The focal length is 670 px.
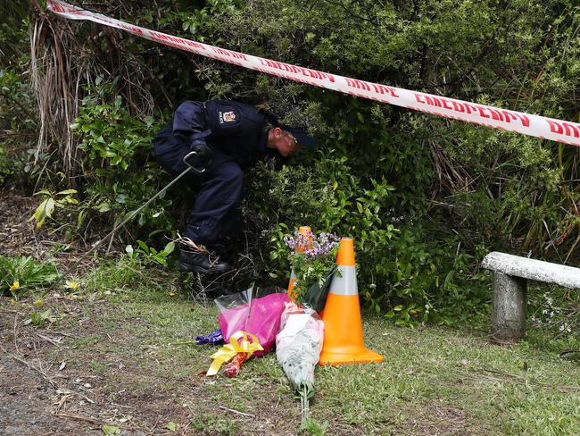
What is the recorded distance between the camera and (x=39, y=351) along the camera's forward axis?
3711 mm

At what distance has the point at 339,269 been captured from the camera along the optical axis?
156 inches

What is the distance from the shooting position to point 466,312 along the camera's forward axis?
4891 millimetres

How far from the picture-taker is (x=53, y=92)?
19.2ft

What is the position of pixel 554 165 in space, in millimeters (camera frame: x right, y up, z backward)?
(2187, 432, -5555)

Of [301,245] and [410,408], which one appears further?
[301,245]

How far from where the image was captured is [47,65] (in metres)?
5.88

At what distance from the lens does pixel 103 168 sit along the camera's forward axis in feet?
18.1

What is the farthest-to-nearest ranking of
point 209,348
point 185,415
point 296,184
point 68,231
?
point 68,231 → point 296,184 → point 209,348 → point 185,415

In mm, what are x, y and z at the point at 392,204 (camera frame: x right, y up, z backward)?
(804, 109, -5289)

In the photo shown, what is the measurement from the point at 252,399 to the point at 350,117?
2.49 meters

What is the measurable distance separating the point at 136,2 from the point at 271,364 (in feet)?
11.1

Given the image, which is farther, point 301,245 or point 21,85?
point 21,85

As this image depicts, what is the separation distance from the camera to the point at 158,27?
541 cm

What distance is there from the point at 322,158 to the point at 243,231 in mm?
827

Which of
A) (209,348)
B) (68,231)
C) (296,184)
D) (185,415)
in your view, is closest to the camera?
(185,415)

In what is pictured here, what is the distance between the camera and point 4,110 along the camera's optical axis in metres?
6.50

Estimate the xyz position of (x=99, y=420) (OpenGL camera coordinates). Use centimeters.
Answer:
(-84, -89, -297)

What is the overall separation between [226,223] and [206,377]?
5.52 ft

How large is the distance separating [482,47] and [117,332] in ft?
9.98

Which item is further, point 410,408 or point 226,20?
point 226,20

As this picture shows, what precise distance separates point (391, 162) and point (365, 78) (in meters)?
0.66

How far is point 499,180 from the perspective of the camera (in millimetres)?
5875
